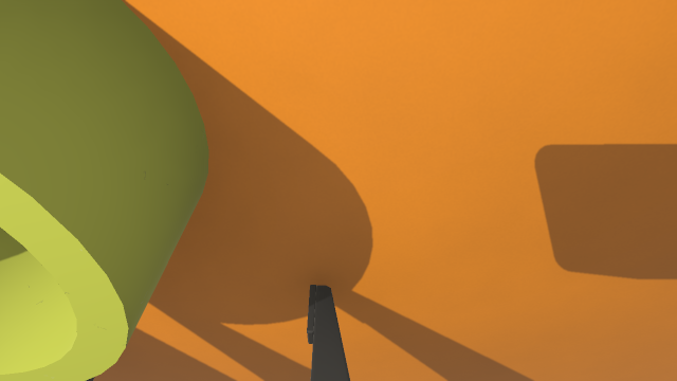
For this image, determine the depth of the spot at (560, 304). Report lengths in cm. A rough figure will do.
around 14 centimeters
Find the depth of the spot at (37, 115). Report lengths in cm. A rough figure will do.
around 5 centimeters
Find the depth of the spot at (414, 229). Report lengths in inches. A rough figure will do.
around 5 inches
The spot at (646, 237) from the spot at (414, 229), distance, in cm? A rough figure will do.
around 8 centimeters
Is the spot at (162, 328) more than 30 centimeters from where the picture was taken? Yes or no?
no
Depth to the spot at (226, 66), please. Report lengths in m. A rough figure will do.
around 0.08 meters
